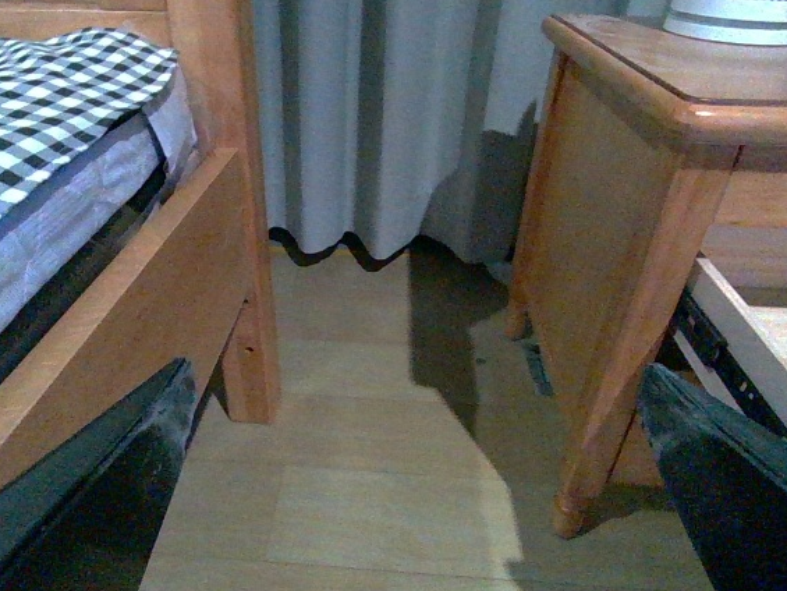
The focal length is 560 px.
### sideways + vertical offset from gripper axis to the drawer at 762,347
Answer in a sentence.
It's 0.231 meters to the right and 0.139 meters down in the gripper's frame.

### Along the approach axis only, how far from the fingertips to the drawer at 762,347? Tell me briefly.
That'd be 0.185 meters.

